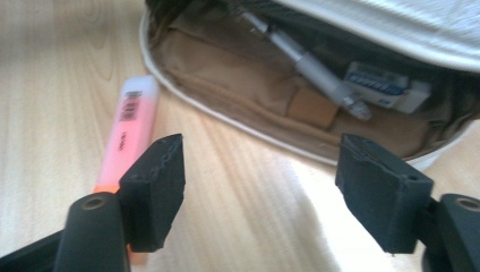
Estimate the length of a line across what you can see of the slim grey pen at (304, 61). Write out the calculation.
True span ≈ 1.2 cm
Edge pixels: (298, 70), (311, 54)
Span in pixels = √((311 − 298)² + (70 − 54)²) = 21 px
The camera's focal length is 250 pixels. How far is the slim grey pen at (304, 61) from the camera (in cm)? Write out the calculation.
Depth = focal length × true span ÷ span in pixels = 250 × 1.2 ÷ 21 = 14.3 cm
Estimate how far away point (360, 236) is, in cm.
12.7
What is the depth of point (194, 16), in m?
0.192
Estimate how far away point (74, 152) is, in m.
0.164
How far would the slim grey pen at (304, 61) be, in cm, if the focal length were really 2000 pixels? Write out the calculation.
Depth = focal length × true span ÷ span in pixels = 2000 × 1.2 ÷ 21 = 114.3 cm
